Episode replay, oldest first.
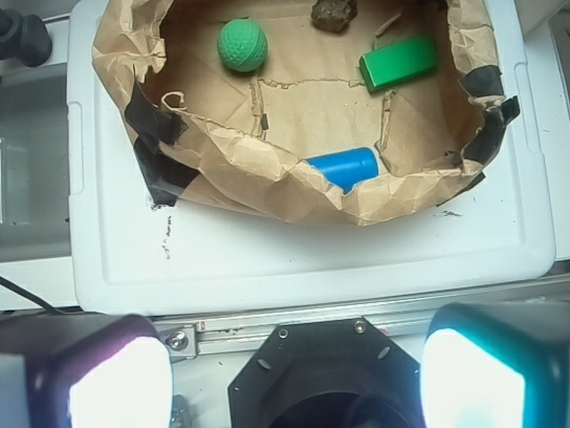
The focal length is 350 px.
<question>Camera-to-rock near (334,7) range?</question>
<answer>About 11.9 in from the camera.</answer>
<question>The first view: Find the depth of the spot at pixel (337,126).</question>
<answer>Roughly 12.0 in from the viewpoint.</answer>
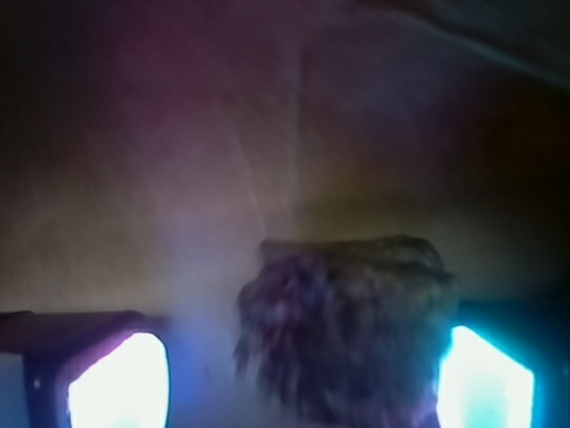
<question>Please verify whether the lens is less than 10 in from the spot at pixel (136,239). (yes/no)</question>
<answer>yes</answer>
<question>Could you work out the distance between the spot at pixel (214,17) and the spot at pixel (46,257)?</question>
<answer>Best guess: 3.9 in.</answer>
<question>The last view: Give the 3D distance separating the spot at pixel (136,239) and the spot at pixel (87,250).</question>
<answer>Roughly 0.7 in in a straight line.</answer>
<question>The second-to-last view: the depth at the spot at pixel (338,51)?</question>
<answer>The depth is 12.2 in.</answer>
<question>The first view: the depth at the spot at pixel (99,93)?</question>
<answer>12.8 in.</answer>
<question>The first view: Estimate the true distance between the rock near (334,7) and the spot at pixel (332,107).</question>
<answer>Approximately 3.6 in.</answer>
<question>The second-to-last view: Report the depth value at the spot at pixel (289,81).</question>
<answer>The depth is 12.2 in.</answer>
